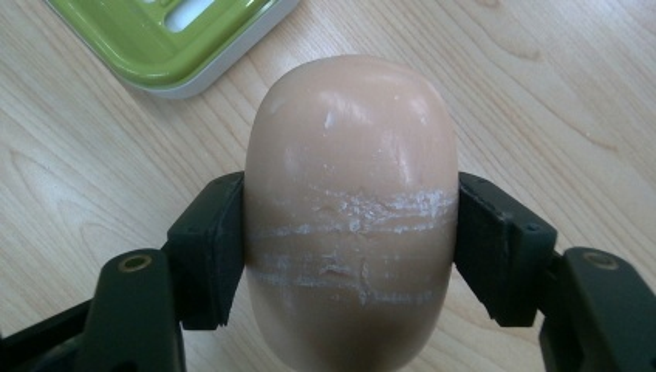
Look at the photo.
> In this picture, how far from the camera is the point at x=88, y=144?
160 millimeters
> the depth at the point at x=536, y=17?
170 millimeters
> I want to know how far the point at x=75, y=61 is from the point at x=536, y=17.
227 millimeters
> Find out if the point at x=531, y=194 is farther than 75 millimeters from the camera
Yes
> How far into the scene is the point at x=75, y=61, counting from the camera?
157 millimeters
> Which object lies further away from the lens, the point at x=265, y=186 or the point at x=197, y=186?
The point at x=197, y=186
